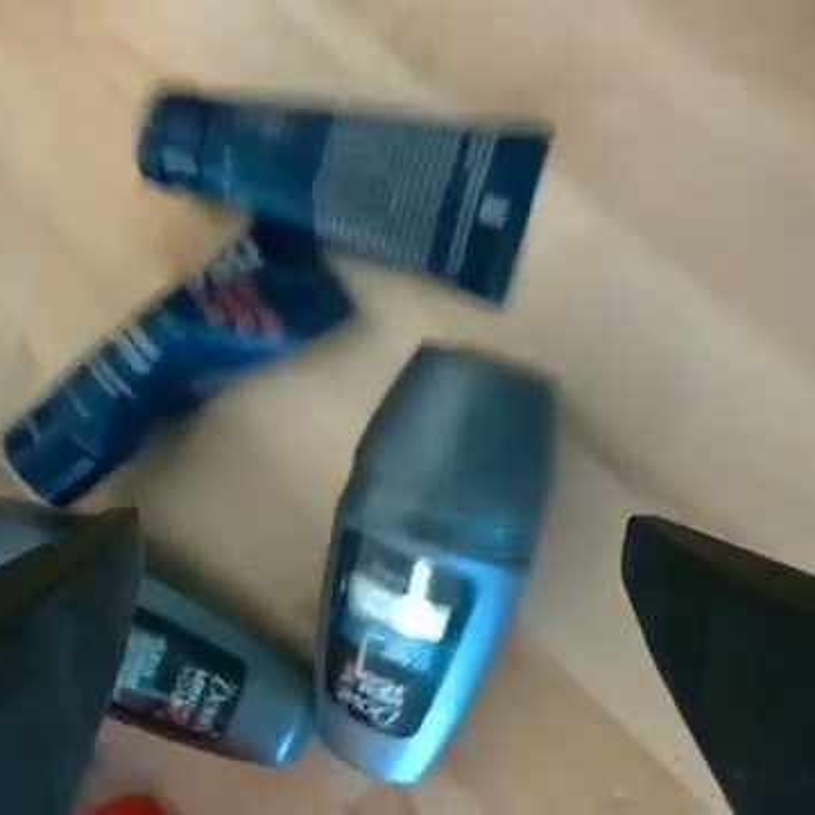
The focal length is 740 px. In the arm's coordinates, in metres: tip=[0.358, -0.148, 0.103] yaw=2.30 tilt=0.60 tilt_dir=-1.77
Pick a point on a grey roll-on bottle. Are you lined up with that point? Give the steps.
Grey roll-on bottle: at (440, 508)
Going straight down, the gripper lands at: (463, 529)
Offset right in the picture ≈ -0.005 m
Offset up in the picture ≈ 0.005 m
Picture right, in the arm's axes = (cos(yaw), sin(yaw)) = (cos(2.30), sin(2.30)) = (-0.666, 0.746)
Picture up, in the arm's axes = (-sin(yaw), cos(yaw)) = (-0.746, -0.666)
Move = offset right × picture right + offset up × picture up = -0.005 × (-0.666, 0.746) + 0.005 × (-0.746, -0.666) = (0.000, -0.007) m
Goal = tip + move = (0.358, -0.148) + (0.000, -0.007) = (0.358, -0.155) m
Length of the move = √(0.000² + (-0.007)²) = 0.007 m
Lined up (within 0.02 m)? 0.007 < 0.02, so yes
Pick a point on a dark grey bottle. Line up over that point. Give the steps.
Dark grey bottle: at (213, 689)
Going straight down, the gripper lands at: (463, 529)
Offset right in the picture ≈ -0.073 m
Offset up in the picture ≈ -0.044 m
Picture right, in the arm's axes = (cos(yaw), sin(yaw)) = (cos(2.30), sin(2.30)) = (-0.666, 0.746)
Picture up, in the arm's axes = (-sin(yaw), cos(yaw)) = (-0.746, -0.666)
Move = offset right × picture right + offset up × picture up = -0.073 × (-0.666, 0.746) + (-0.044) × (-0.746, -0.666) = (0.081, -0.025) m
Goal = tip + move = (0.358, -0.148) + (0.081, -0.025) = (0.439, -0.173) m
Length of the move = √(0.081² + (-0.025)²) = 0.085 m
Lined up to begin with (within 0.02 m)? 0.085 ≥ 0.02, so no
